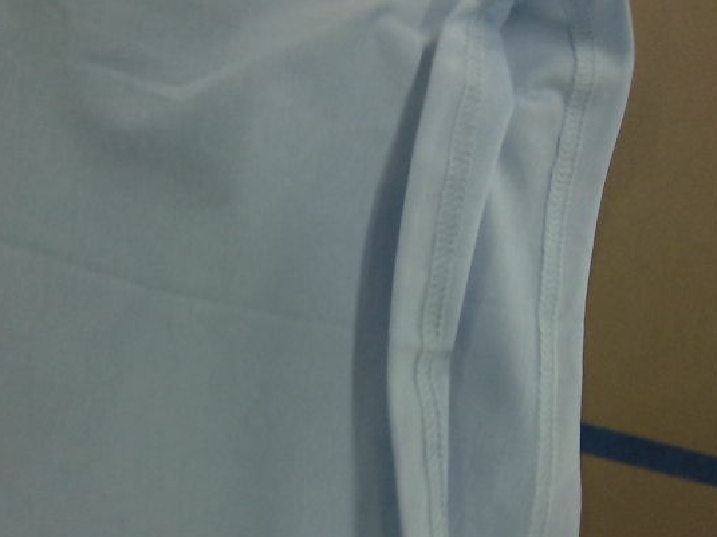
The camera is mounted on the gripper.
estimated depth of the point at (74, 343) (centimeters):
17.7
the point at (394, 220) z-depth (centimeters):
20.2
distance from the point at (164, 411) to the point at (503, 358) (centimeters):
10.6
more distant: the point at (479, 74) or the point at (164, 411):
point at (479, 74)
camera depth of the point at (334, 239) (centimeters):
19.7
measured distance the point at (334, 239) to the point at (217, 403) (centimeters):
6.1
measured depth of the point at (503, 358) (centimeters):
20.2
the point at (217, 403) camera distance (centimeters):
18.1
